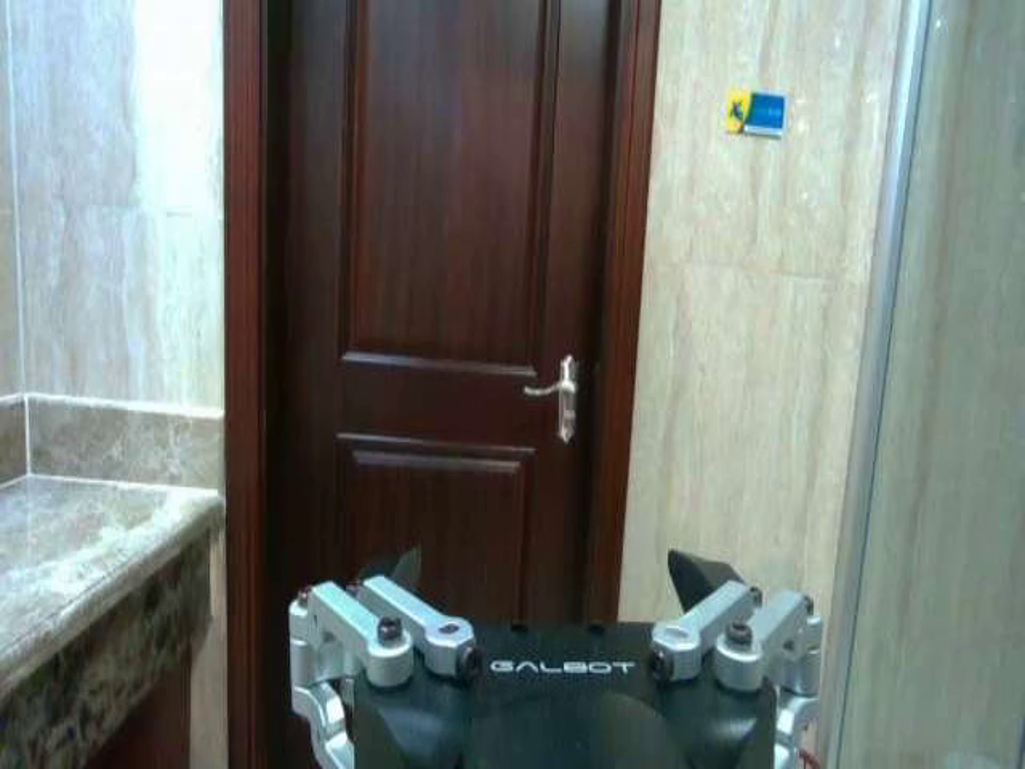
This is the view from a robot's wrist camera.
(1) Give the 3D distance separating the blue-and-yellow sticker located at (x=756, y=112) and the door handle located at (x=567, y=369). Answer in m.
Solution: 0.553
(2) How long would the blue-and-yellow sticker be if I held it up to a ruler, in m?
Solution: 0.119
